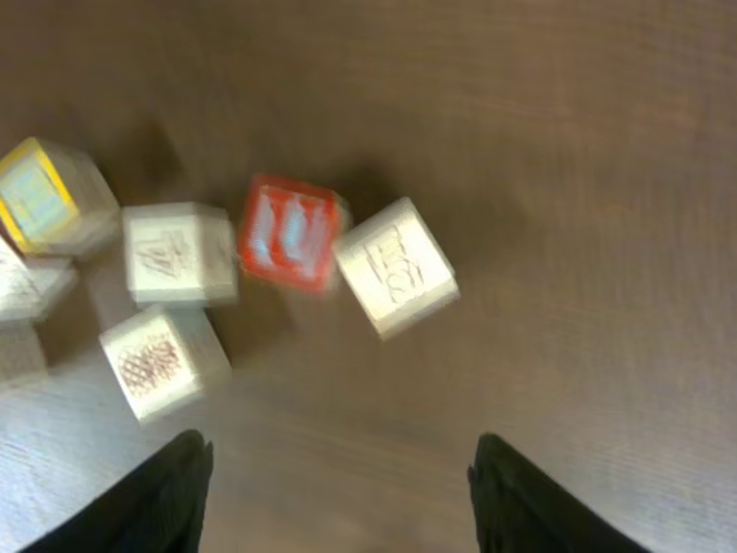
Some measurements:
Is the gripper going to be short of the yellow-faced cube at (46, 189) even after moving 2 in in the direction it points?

Yes

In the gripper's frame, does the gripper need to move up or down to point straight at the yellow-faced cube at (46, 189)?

Move the gripper up.

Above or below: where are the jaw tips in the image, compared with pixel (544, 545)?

The jaw tips appear above pixel (544, 545) in the image.

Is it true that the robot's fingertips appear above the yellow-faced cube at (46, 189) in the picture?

No.

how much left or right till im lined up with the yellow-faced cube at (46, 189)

It comes to 111 mm to the left.

